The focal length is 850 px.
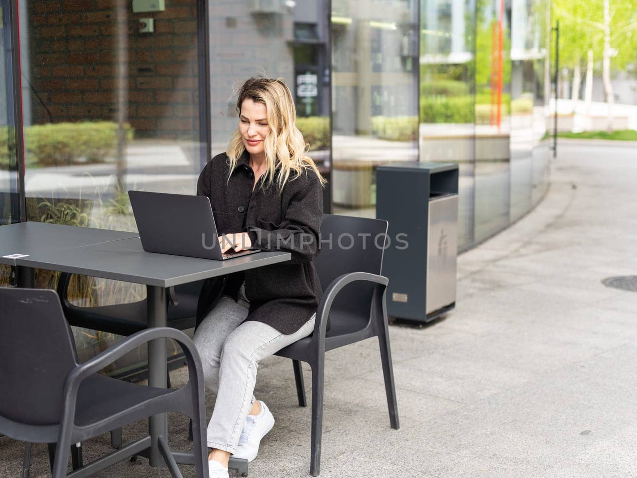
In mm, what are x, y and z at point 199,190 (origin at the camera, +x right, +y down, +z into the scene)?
(-519, -212, 3712)

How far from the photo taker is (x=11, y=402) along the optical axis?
98.9 inches

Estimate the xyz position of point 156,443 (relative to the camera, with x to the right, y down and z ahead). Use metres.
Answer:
(-0.62, 0.78, 3.23)

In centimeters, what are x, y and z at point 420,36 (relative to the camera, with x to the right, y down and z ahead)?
(91, -182, 767)

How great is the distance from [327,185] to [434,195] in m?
0.83

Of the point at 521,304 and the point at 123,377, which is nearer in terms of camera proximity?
the point at 123,377

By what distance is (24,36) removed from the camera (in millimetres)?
3959

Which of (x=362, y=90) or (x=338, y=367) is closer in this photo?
(x=338, y=367)

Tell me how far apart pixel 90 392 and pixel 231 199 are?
1131mm

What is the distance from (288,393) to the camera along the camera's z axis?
451 cm

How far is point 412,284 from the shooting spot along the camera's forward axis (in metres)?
5.73

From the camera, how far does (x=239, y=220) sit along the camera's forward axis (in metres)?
3.60

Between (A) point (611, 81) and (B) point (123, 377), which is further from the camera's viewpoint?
(A) point (611, 81)

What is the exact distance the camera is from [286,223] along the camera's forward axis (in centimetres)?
343

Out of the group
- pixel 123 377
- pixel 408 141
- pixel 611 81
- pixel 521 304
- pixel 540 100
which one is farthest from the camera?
pixel 611 81

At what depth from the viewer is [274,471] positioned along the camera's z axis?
353cm

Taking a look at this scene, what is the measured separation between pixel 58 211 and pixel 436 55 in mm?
4752

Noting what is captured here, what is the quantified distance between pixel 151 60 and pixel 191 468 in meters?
2.28

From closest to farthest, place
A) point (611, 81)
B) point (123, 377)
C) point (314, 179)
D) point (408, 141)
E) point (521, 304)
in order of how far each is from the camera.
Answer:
point (314, 179)
point (123, 377)
point (521, 304)
point (408, 141)
point (611, 81)

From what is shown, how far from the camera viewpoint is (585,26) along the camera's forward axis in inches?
1133

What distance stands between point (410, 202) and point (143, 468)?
2777 mm

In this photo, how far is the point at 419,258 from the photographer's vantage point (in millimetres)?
5696

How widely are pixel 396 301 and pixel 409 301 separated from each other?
10cm
